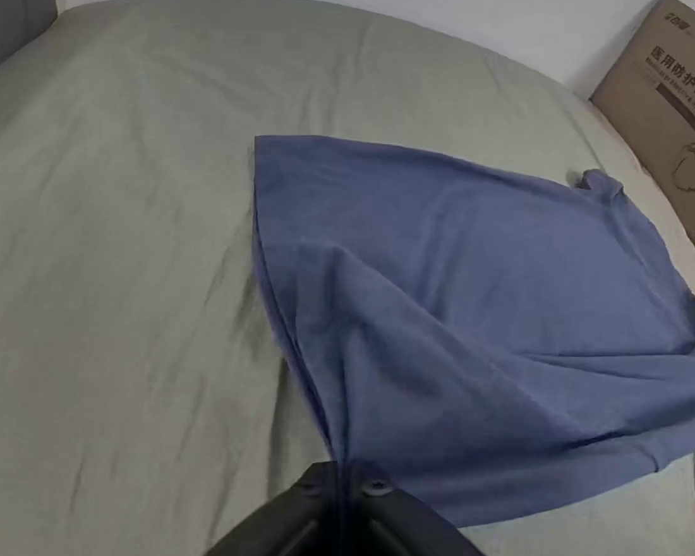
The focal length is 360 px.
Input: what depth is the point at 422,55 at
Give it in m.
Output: Approx. 0.587 m
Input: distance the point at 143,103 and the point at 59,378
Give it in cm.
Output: Approx. 30.0 cm
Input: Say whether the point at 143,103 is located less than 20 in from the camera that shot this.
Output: Yes
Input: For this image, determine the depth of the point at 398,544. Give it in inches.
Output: Approx. 2.4 in
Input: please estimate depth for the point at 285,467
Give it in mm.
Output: Approx. 175 mm
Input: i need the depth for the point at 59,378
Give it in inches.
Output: Approx. 6.5 in
